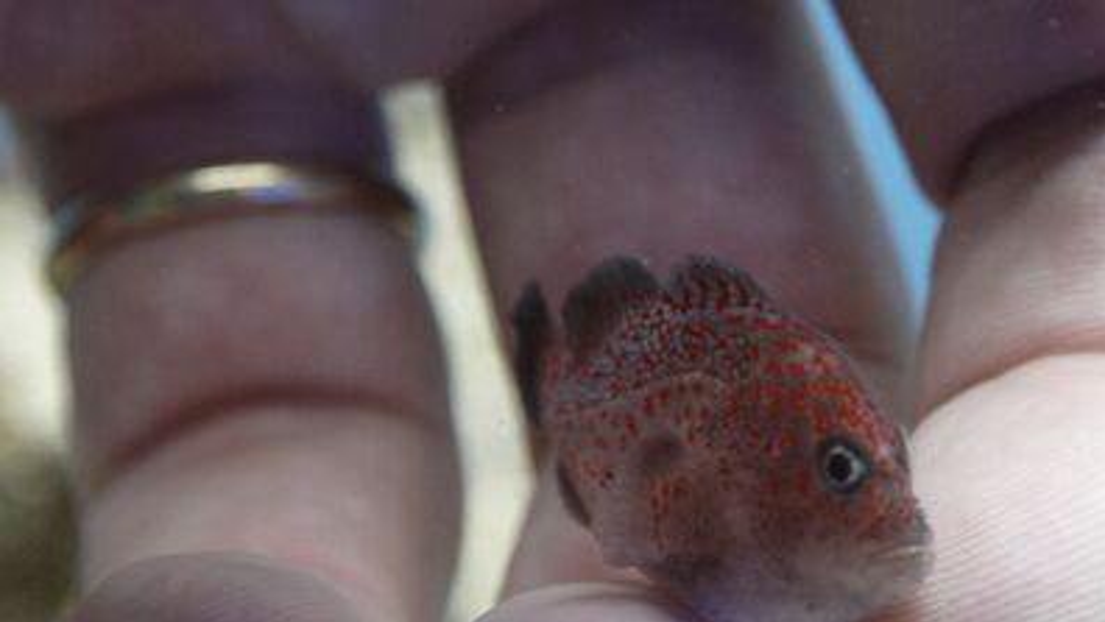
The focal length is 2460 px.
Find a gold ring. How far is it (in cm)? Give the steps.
Position in the image: (219, 205)
Edges: (54, 227), (397, 182)
Size in the image = sqrt((397 - 54)**2 + (227 - 182)**2) = 346 px
Physical size ~ 2.2 cm
Depth = focal length * physical size / size in the image = 2460 * 2.2 / 346 = 15.6 cm
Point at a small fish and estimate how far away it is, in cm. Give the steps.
Position in the image: (721, 447)
Edges: (528, 285), (902, 598)
Size in the image = sqrt((902 - 528)**2 + (598 - 285)**2) = 488 px
Physical size ~ 2.1 cm
Depth = focal length * physical size / size in the image = 2460 * 2.1 / 488 = 10.6 cm
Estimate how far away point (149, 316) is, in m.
0.15
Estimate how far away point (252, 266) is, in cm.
15.1
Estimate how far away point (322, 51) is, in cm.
16.1
